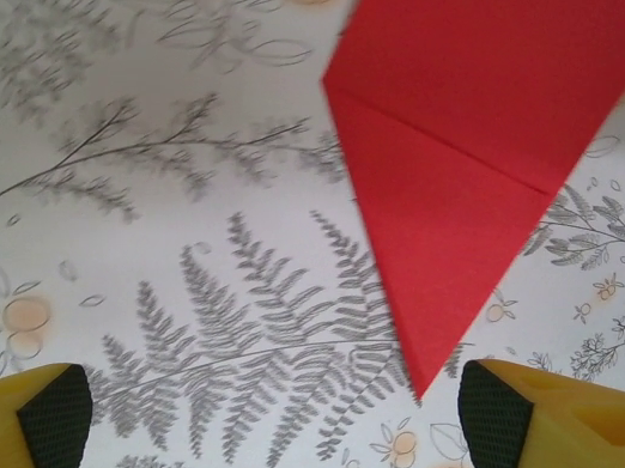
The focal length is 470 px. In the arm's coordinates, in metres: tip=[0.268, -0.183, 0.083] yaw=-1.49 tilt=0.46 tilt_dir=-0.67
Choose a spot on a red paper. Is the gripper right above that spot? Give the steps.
Red paper: at (465, 115)
Where the gripper would land: (206, 288)
Error right in the picture ≈ 0.096 m
Error up in the picture ≈ 0.059 m
Picture right, in the arm's axes = (cos(yaw), sin(yaw)) = (cos(-1.49), sin(-1.49)) = (0.081, -0.997)
Picture up, in the arm's axes = (-sin(yaw), cos(yaw)) = (0.997, 0.081)
Move = error right · picture right + error up · picture up = 0.096 · (0.081, -0.997) + 0.059 · (0.997, 0.081) = (0.067, -0.091) m
Target = tip + move = (0.268, -0.183) + (0.067, -0.091) = (0.335, -0.274) m
Length of the move = √(0.067² + (-0.091)²) = 0.113 m
Lined up (within 0.02 m)? 0.113 ≥ 0.02, so no
